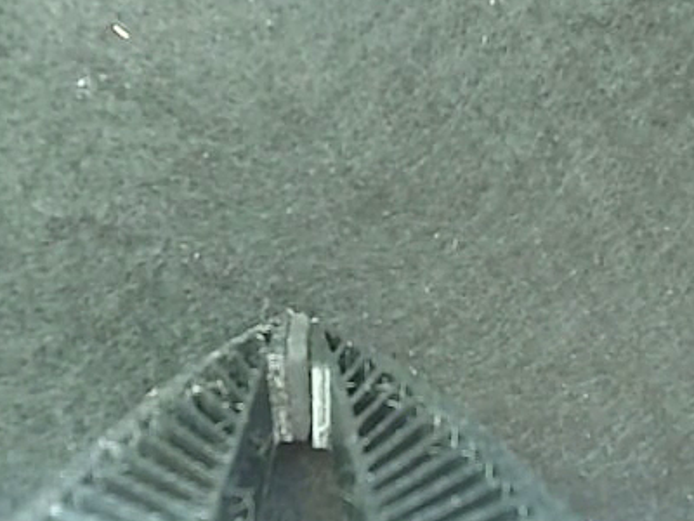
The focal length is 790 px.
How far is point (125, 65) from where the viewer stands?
0.127 m

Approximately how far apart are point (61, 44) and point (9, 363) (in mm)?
54

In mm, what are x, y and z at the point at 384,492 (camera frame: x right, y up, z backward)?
(4, -27, -93)

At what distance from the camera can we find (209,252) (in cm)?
13.4

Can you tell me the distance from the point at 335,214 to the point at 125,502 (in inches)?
2.42

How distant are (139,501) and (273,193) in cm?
5.9

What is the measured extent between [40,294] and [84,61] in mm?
39

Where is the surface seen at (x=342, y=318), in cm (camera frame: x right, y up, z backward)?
(-0.1, -1.0, -13.9)

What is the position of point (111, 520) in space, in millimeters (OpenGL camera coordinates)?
(-26, -28, -88)

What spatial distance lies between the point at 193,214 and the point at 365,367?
4.1cm

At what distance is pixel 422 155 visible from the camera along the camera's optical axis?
134mm

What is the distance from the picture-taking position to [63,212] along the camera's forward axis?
0.427ft

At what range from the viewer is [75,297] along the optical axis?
13.3 centimetres

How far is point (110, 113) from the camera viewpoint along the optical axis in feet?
0.421

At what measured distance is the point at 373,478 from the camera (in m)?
0.095

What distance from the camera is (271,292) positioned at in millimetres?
136

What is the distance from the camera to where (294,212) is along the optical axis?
134 mm
